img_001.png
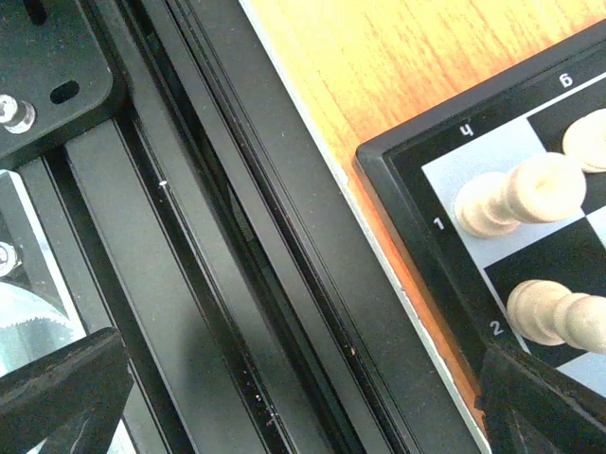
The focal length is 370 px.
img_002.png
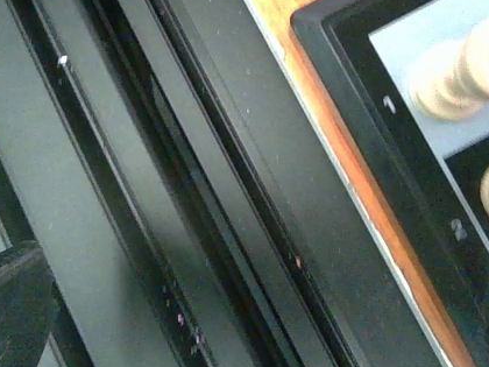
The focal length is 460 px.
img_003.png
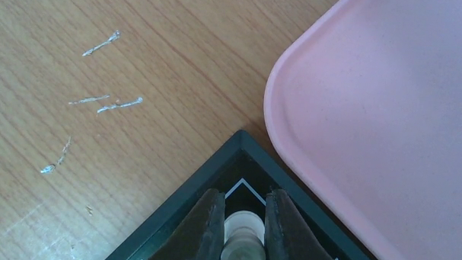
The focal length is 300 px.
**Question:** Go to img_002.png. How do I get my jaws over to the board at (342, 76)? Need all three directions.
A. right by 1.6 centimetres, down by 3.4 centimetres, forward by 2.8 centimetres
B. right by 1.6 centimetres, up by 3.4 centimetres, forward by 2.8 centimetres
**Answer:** B

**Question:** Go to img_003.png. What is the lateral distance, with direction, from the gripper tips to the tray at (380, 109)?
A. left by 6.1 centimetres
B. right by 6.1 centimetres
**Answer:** B

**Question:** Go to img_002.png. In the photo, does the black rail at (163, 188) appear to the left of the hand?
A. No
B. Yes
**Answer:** B

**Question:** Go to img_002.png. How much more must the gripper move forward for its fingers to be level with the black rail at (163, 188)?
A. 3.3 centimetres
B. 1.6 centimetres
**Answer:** A

